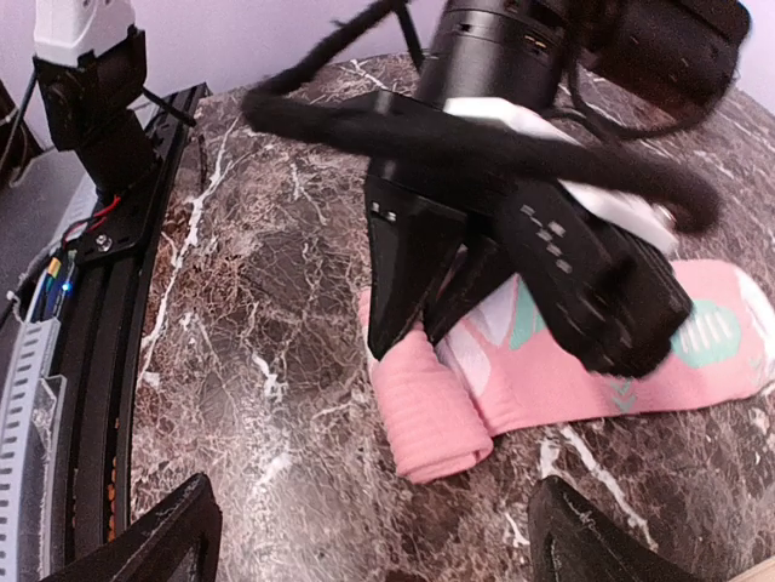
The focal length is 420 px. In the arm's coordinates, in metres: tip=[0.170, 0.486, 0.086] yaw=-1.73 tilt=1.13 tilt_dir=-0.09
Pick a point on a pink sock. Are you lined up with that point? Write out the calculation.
Pink sock: pixel (512, 381)
Where the gripper would land if it went straight down: (404, 531)
Gap right in the image ≈ 0.053 m
Gap up in the image ≈ 0.064 m
Image right, in the arm's axes = (cos(yaw), sin(yaw)) = (cos(-1.73), sin(-1.73)) = (-0.159, -0.987)
Image up, in the arm's axes = (-sin(yaw), cos(yaw)) = (0.987, -0.159)
Move = gap right · image right + gap up · image up = 0.053 · (-0.159, -0.987) + 0.064 · (0.987, -0.159) = (0.055, -0.062) m
Target = tip + move = (0.170, 0.486) + (0.055, -0.062) = (0.225, 0.424) m
Length of the move = √(0.055² + (-0.062)²) = 0.083 m
Lined up (within 0.02 m)? 0.083 ≥ 0.02, so no
